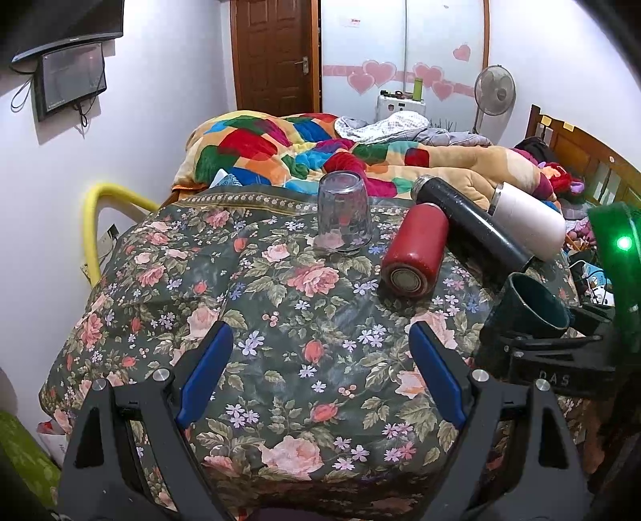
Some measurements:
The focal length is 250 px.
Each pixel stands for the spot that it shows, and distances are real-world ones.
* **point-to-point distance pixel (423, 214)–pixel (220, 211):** 43.1 centimetres
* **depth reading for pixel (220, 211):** 51.7 centimetres
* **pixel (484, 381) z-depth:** 6.3 centimetres
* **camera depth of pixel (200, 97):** 161.5 centimetres
